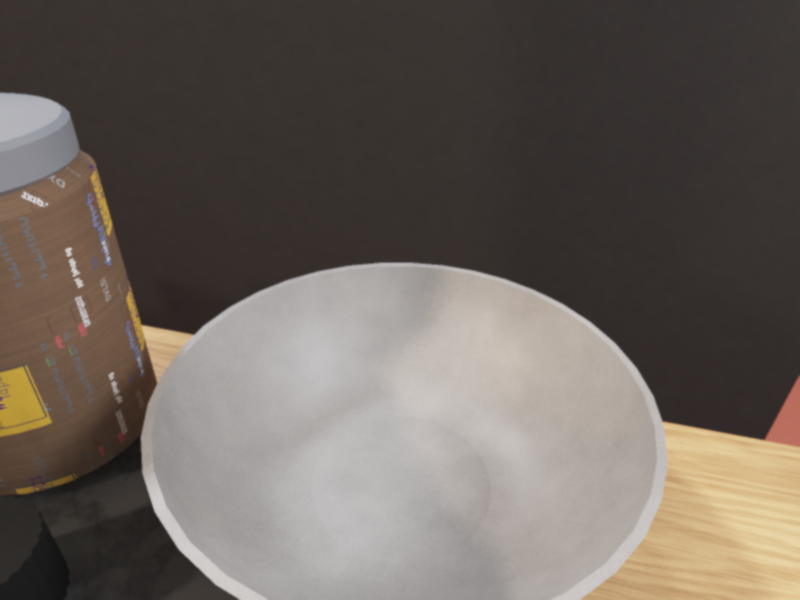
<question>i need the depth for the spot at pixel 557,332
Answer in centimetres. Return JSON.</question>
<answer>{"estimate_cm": 24.0}</answer>
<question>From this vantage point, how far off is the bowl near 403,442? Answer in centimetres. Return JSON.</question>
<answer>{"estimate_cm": 24.1}</answer>
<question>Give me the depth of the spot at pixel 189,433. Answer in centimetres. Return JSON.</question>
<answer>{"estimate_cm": 19.8}</answer>
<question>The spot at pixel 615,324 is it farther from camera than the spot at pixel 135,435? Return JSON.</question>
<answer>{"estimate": true}</answer>
